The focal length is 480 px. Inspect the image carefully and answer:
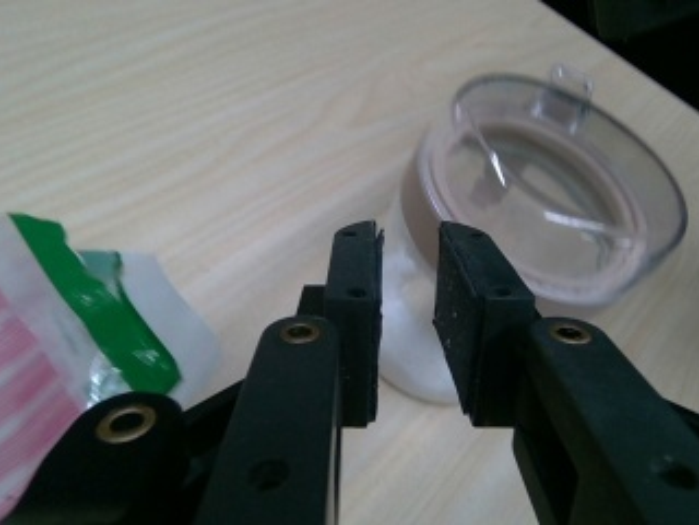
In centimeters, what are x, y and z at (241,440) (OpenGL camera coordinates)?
(-1.2, -2.0, -5.5)

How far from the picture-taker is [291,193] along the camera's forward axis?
0.24 m

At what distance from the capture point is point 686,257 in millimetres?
291

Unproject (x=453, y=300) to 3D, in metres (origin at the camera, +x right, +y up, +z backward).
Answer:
(0.021, -0.008, -0.094)

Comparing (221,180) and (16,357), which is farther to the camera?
(221,180)

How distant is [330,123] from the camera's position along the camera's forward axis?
11.02 inches

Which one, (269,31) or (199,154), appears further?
(269,31)

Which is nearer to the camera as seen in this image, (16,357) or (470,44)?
(16,357)

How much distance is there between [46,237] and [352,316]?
10.7 centimetres

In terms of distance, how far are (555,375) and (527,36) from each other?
0.42 m

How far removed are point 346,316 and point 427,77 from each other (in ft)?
0.95

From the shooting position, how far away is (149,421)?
0.200 ft

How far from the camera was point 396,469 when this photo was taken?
181 millimetres

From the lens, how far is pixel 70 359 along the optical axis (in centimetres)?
11.5

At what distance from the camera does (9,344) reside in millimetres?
119

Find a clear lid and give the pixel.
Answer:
(555, 178)

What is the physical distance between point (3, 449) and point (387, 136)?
23.5 centimetres

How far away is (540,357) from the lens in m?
0.07
